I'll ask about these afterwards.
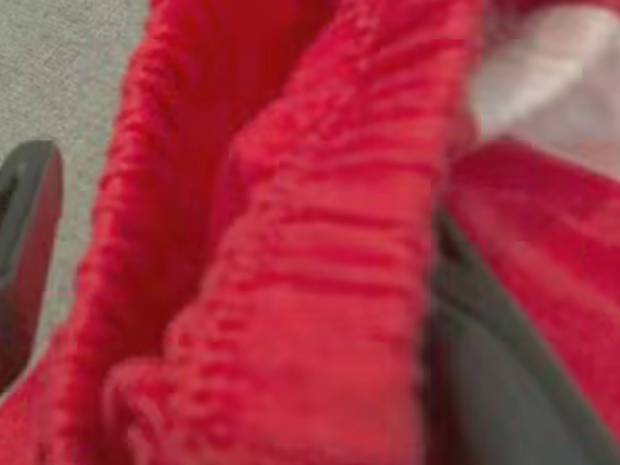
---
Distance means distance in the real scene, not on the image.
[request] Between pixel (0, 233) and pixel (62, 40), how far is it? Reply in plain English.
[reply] Around 0.154 m, point to point.
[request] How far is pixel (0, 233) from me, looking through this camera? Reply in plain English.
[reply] About 0.089 m from the camera.
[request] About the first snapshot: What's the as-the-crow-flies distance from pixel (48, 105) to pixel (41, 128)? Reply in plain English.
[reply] Roughly 0.009 m.
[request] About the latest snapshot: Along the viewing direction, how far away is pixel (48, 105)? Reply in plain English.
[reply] Maybe 0.213 m.
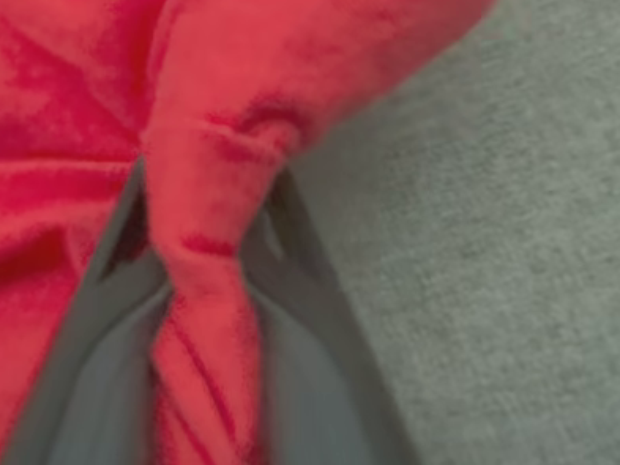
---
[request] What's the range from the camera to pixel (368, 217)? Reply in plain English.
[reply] It's 0.130 m away.
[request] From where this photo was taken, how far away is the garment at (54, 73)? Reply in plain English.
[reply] Its depth is about 0.102 m.
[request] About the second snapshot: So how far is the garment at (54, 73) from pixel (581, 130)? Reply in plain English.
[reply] Roughly 0.083 m in a straight line.
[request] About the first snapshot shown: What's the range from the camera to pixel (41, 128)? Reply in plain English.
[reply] It's 0.208 m away.
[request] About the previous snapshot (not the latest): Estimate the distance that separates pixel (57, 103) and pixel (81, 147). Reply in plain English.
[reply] I get 0.021 m.
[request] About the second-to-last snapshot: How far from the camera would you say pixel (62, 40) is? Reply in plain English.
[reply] Depth: 0.226 m.
